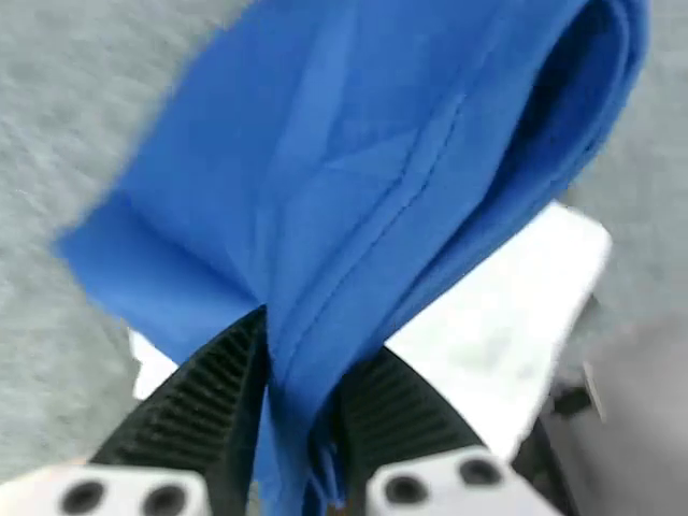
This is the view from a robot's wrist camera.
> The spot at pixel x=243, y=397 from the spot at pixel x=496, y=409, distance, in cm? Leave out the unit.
22.1
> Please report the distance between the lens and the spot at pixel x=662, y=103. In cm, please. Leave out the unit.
27.8
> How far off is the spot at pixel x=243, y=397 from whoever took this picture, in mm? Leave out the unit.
98
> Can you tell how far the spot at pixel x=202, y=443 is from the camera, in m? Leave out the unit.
0.085
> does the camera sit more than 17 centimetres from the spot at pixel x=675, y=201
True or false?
true
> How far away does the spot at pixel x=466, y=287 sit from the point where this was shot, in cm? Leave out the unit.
26.8
